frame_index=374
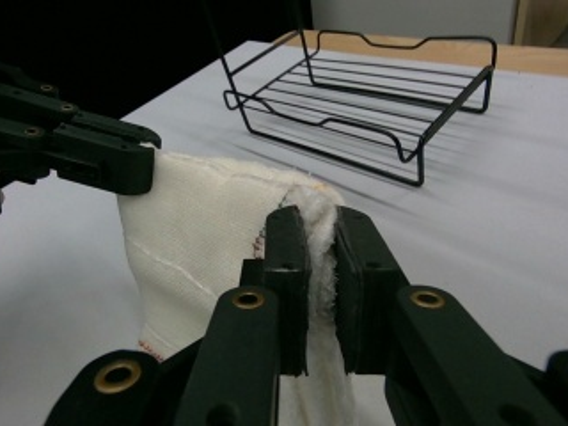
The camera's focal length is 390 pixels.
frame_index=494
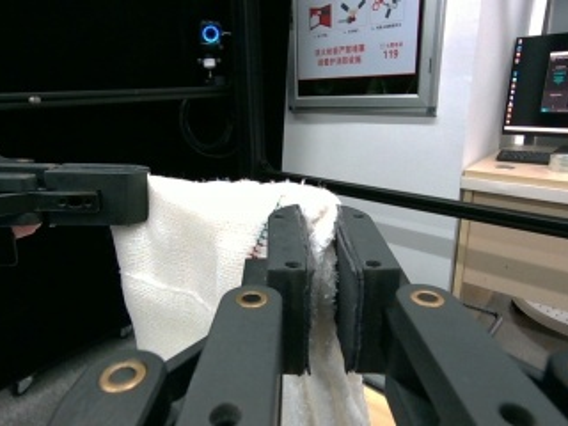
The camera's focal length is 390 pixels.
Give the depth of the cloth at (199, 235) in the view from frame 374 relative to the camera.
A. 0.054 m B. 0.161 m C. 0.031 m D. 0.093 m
B
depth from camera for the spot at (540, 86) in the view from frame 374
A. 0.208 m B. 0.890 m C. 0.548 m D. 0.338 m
D
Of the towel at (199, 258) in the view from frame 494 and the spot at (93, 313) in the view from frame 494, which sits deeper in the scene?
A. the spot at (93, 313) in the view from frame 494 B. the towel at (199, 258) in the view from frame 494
A
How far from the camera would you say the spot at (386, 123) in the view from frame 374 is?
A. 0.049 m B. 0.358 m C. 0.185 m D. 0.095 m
B
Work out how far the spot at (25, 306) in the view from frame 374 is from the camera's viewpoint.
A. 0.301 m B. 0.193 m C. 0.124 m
A
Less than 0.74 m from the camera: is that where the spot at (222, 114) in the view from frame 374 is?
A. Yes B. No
A
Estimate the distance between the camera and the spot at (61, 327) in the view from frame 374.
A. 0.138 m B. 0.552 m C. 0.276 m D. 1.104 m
C
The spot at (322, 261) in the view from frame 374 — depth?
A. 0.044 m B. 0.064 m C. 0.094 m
C
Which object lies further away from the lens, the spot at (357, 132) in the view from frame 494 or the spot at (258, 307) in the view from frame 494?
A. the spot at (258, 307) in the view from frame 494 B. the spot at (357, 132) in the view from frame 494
B
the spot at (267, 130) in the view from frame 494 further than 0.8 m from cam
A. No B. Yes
B
